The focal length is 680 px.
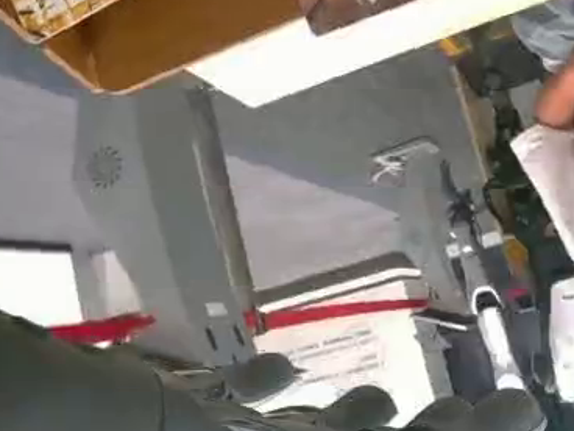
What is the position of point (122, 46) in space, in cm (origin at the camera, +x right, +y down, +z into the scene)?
(-6.8, -7.1, 30.1)

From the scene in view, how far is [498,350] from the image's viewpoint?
78.31 inches

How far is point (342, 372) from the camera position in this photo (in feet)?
23.072

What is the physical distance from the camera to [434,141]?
346.6 cm

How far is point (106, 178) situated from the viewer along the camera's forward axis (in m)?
1.498

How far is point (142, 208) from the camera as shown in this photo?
1.442 metres

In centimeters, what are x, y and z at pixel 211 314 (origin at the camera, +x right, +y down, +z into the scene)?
(-15.1, 20.7, 142.9)

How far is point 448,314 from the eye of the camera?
322.4 cm

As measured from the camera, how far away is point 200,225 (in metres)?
1.523

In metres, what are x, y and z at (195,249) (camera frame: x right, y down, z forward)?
(-0.188, 0.073, 1.478)

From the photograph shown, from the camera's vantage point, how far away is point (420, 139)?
3467 millimetres

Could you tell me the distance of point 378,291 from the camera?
5.198 m
